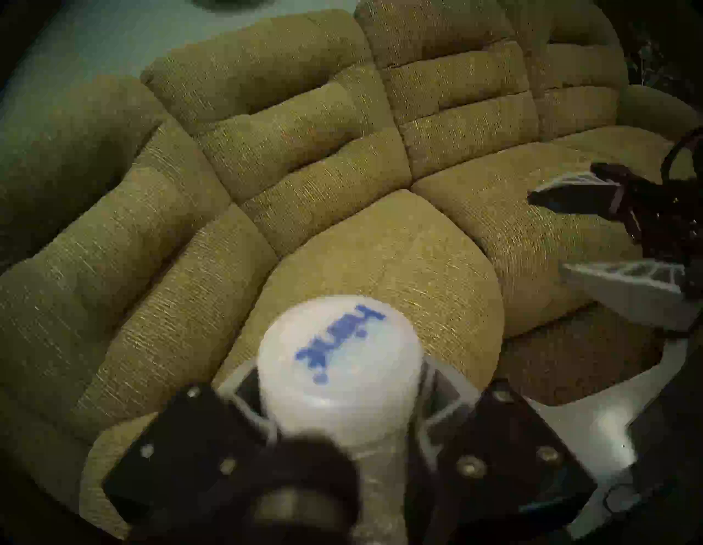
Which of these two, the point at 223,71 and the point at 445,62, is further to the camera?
the point at 445,62

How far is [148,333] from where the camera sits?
451 mm

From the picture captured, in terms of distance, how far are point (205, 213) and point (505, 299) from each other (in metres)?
0.752

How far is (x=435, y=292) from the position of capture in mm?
515

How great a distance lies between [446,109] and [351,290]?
2.632ft

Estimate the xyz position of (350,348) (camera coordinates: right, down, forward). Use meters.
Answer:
(0.000, 0.024, 0.083)

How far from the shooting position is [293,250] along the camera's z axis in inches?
32.61

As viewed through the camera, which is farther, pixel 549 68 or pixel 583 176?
pixel 549 68

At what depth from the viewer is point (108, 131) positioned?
0.450m

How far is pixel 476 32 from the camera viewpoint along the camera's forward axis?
2.654 feet

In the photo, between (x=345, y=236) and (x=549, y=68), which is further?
(x=549, y=68)

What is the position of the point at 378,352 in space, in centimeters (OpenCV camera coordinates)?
(0.9, 2.5, 8.2)

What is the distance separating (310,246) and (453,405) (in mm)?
741

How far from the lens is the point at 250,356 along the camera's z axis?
1.721ft

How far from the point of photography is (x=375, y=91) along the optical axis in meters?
0.844

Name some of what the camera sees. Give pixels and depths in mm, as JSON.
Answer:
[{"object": "upright white-capped bottle", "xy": [339, 365], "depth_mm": 78}]

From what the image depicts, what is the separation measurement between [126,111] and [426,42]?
94.6 cm

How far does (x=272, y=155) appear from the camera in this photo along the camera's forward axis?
0.735 m
